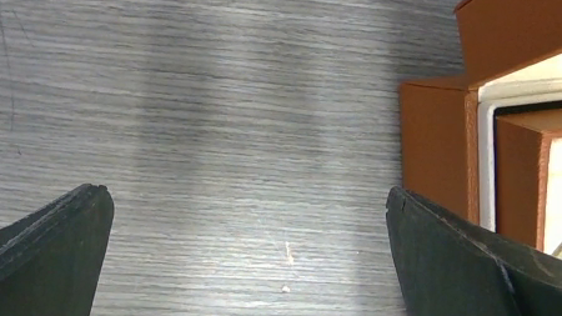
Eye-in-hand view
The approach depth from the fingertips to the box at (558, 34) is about 0.013 m.
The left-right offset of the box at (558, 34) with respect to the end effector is 0.077 m right.
